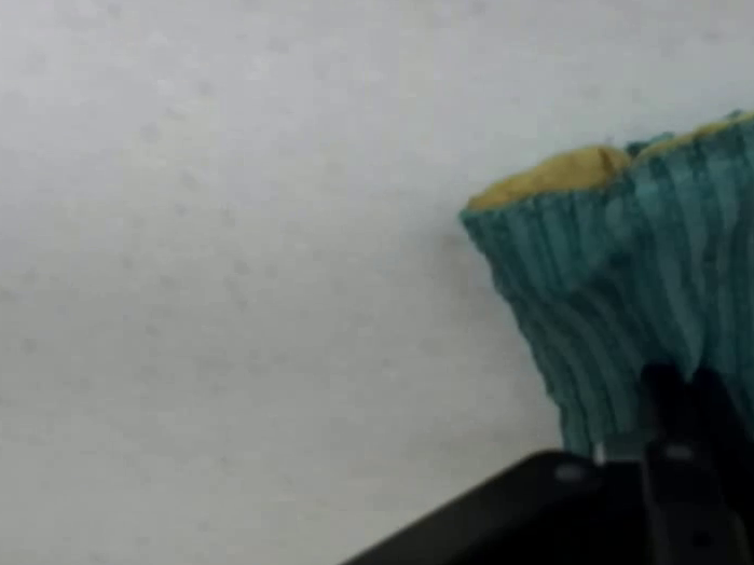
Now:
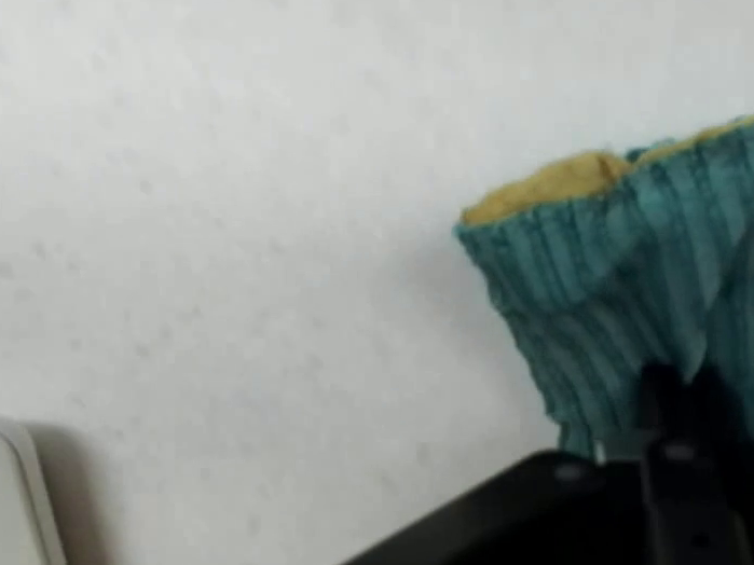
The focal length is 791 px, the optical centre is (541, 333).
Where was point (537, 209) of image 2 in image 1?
moved
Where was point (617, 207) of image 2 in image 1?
moved
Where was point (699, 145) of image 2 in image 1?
moved
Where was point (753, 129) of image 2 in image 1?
moved
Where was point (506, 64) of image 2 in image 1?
out of view
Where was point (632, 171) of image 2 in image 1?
moved
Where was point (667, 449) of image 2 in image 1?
on the gripper
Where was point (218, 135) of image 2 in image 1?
out of view
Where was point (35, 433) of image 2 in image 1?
out of view
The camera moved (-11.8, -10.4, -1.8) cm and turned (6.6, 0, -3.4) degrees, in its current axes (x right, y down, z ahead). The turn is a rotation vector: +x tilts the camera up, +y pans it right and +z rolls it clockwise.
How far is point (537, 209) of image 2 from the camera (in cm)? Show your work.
Same point in image 1: it moved, so can't triangulate
Estimated depth ≈ 14.4 cm
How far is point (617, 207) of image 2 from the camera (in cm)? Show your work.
Same point in image 1: it moved, so can't triangulate
Estimated depth ≈ 14.2 cm
